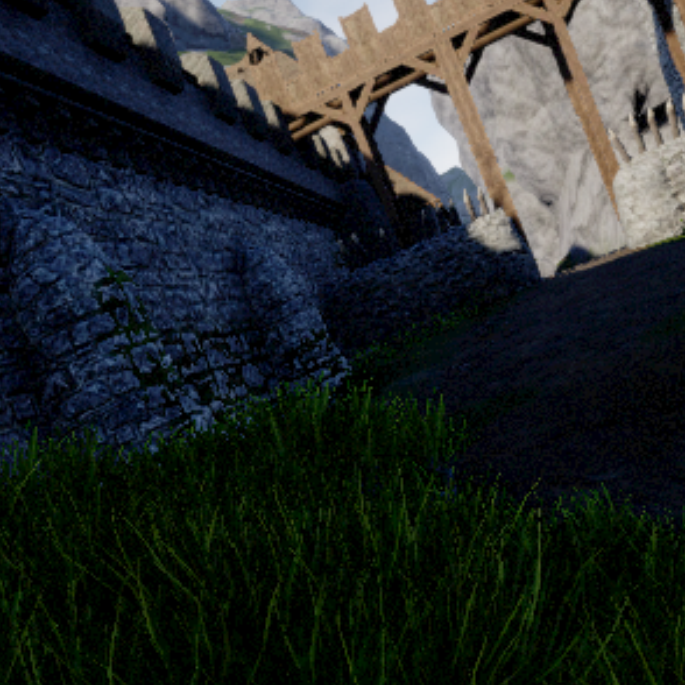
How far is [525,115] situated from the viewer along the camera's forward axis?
218 ft

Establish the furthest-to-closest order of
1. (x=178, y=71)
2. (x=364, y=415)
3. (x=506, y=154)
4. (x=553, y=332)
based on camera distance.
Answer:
(x=506, y=154), (x=178, y=71), (x=553, y=332), (x=364, y=415)

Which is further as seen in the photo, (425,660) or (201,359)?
(201,359)

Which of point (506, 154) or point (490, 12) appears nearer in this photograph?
point (490, 12)

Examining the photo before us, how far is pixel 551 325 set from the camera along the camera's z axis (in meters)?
17.5

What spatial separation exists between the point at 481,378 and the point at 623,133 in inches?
1840

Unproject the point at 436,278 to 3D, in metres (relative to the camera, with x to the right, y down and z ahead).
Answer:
(3.49, -2.31, 28.19)

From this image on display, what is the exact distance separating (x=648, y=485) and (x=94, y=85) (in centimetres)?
1358

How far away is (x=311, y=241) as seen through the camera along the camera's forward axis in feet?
101

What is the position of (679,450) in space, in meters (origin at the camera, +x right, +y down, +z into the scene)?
(4.26, 1.40, 9.51)

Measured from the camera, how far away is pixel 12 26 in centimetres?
1378

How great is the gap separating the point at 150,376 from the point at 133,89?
9.26 metres

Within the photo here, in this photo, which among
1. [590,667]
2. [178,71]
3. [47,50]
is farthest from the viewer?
[178,71]

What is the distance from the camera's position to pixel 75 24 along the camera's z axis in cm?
1636

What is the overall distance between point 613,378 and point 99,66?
12.6 m

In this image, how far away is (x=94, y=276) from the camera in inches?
465

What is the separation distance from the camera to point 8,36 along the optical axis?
13.5 metres

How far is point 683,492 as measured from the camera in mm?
8022

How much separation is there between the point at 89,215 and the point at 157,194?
3.65 meters

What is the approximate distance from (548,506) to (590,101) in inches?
906

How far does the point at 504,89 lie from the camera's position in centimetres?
6832

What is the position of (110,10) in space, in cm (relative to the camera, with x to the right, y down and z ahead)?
(-521, -738, 1711)
